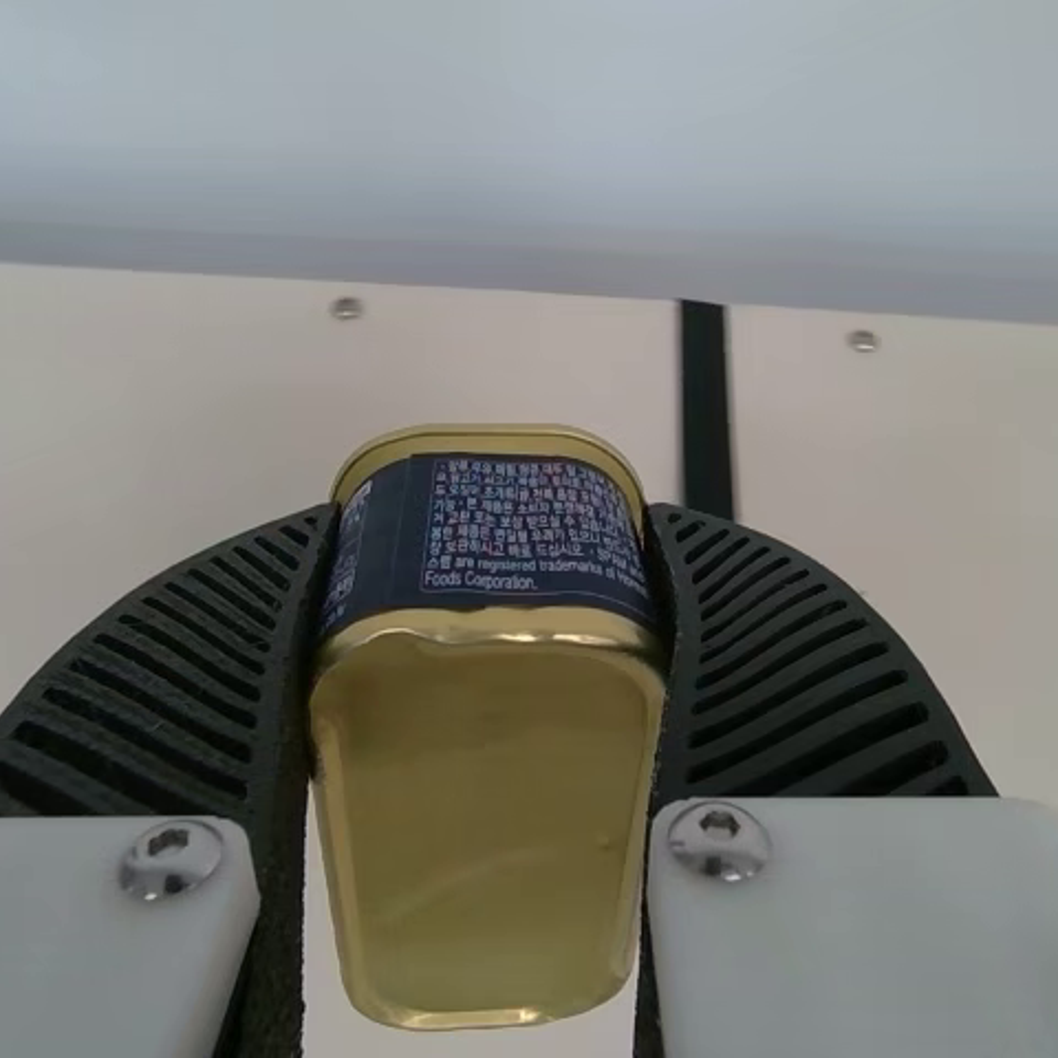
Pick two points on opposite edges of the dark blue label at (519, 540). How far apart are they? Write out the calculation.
True size ≈ 3.8 cm
Edges: (338, 545), (635, 537)
Apparent size = sqrt((635 - 338)^2 + (545 - 537)^2) = 297 px
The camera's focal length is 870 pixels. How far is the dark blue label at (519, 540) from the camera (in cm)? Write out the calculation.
Depth = focal length * true size / apparent size = 870 * 3.8 / 297 = 11.1 cm
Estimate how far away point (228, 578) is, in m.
0.103
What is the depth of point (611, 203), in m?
0.441
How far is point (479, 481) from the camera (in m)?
0.114
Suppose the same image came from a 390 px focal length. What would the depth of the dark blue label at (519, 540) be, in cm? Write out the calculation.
Depth = focal length * true size / apparent size = 390 * 3.8 / 297 = 5.0 cm
